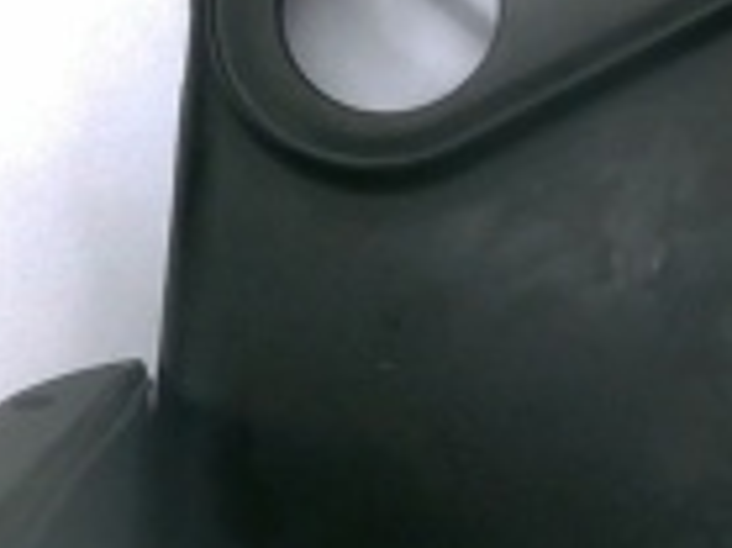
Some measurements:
Range to pixel (x=60, y=350)? No need to be exact. Use a full sentence. Answer: Pixel (x=60, y=350) is at a depth of 11 cm.
Work out how far pixel (x=60, y=350) is from the black rubbery phone case at (x=629, y=376). No need to be exact. Use a full sentence. Answer: As the crow flies, pixel (x=60, y=350) to the black rubbery phone case at (x=629, y=376) is 5 cm.
Depth to pixel (x=344, y=118), please. No need to be exact. Use a full sentence. Answer: Pixel (x=344, y=118) lies at roughly 8 cm from the camera.
Tell me the distance from the viewpoint to the black rubbery phone case at (x=629, y=376). No need to be exact. Use a full sentence. Answer: The distance between the lens and the black rubbery phone case at (x=629, y=376) is 8 cm.
In three-dimensional space, how far apart are pixel (x=423, y=455) and pixel (x=97, y=482)? No need to be exact. Use a full sentence. Answer: Taking depth into account, pixel (x=423, y=455) and pixel (x=97, y=482) are 2 cm apart.
If you measured straight from pixel (x=708, y=387) to pixel (x=502, y=171) with a ruler, what would you get? No need to be exact. Use a full sentence. Answer: The estimated distance from pixel (x=502, y=171) to pixel (x=708, y=387) is 2 cm.
How far back from the lens is pixel (x=708, y=387)? No need to be exact. Use a full sentence. Answer: The camera is separated from pixel (x=708, y=387) by 8 cm.
Tell me how far into the scene pixel (x=97, y=482) sits, measured from the camera. No need to be exact. Use a full sentence. Answer: Relative to the camera, pixel (x=97, y=482) sits at a depth of 8 cm.
